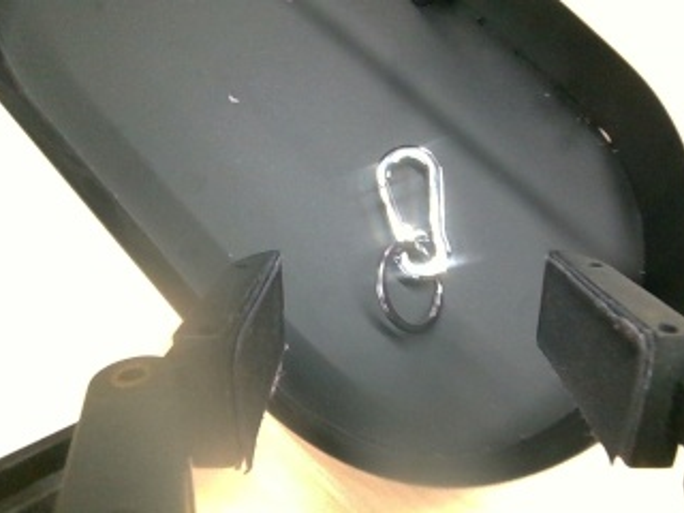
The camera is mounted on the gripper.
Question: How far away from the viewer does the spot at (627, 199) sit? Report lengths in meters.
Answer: Close to 0.16 m.

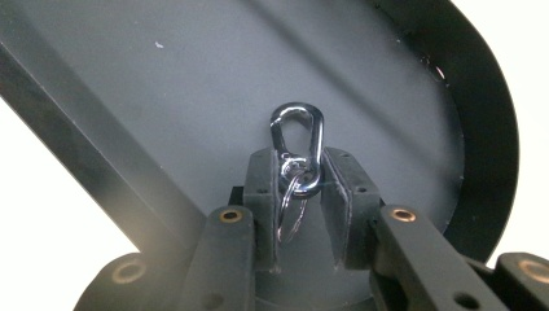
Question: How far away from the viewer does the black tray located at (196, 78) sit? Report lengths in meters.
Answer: Close to 0.14 m.

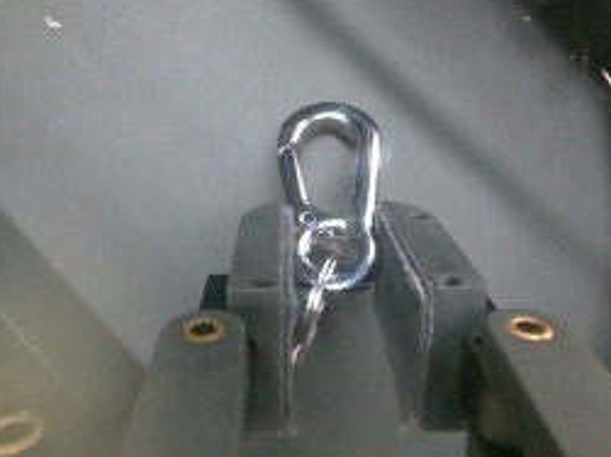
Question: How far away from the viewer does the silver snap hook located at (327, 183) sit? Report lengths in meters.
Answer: Close to 0.11 m.

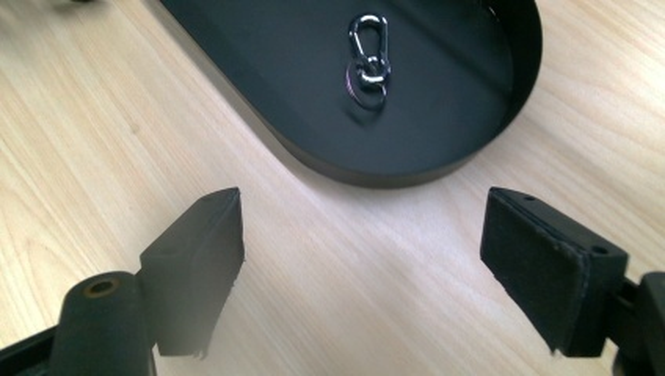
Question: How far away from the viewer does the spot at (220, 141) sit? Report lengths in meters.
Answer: Close to 0.19 m.

